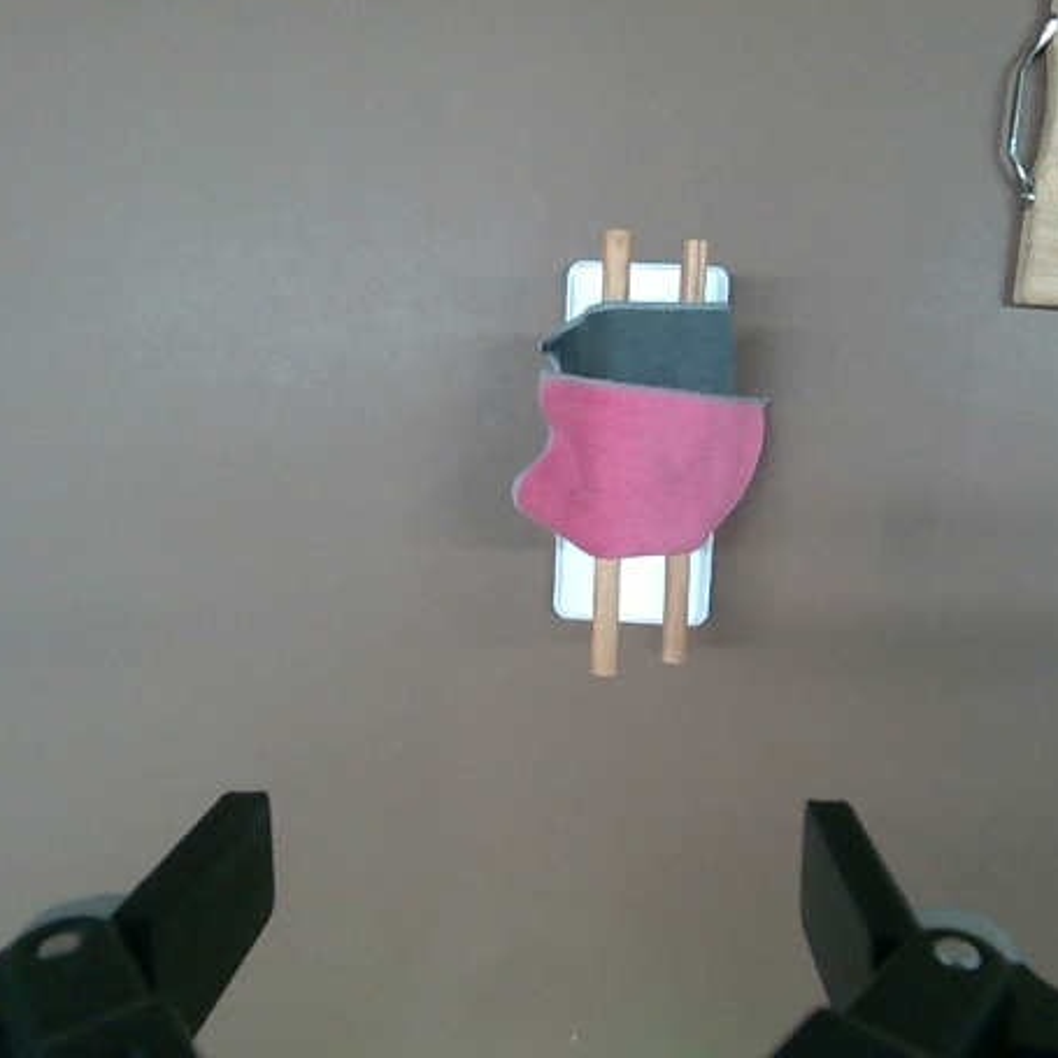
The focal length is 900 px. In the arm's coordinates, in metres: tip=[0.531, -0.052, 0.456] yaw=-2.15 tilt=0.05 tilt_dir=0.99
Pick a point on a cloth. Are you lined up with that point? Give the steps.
Cloth: pixel (640, 470)
Spot straight below the gripper: (605, 570)
Gap right in the image ≈ 0.021 m
Gap up in the image ≈ 0.054 m
Image right, in the arm's axes = (cos(yaw), sin(yaw)) = (cos(-2.15), sin(-2.15)) = (-0.547, -0.837)
Image up, in the arm's axes = (-sin(yaw), cos(yaw)) = (0.837, -0.547)
Move = gap right * image right + gap up * image up = 0.021 * (-0.547, -0.837) + 0.054 * (0.837, -0.547) = (0.034, -0.047) m
Goal = tip + move = (0.531, -0.052) + (0.034, -0.047) = (0.565, -0.099) m
Distance to move = sqrt(0.034^2 + (-0.047)^2) = 0.058 m
Lined up (within 0.02 m)? 0.058 >= 0.02, so no
